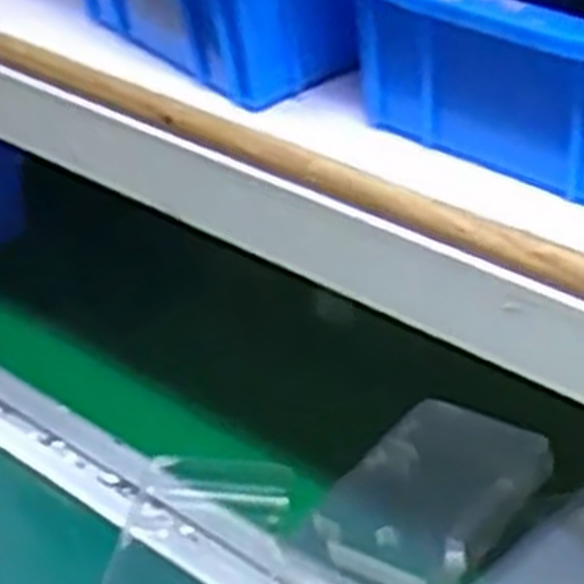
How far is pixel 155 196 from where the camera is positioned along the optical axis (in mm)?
503

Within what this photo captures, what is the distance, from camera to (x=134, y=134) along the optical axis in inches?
19.10

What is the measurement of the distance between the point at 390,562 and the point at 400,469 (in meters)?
0.064

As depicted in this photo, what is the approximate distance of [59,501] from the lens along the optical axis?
1.999 ft

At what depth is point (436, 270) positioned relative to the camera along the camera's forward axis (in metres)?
0.409

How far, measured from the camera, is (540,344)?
0.395m

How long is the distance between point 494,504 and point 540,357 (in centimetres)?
18.3

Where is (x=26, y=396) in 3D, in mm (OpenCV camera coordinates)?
(-151, 60, 686)

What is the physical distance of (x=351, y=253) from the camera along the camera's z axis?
43.5 centimetres

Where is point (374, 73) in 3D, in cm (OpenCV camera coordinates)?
(2.9, -7.6, 42.4)

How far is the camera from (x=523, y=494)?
1.871 feet

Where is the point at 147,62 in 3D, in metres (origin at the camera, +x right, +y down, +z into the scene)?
(-0.060, -0.095, 0.507)

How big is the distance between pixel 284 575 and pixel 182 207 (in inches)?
7.24

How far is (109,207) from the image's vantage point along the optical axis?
0.805 meters

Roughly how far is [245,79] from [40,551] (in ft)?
0.869

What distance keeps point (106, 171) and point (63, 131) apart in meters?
0.027

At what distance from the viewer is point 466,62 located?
1.284ft
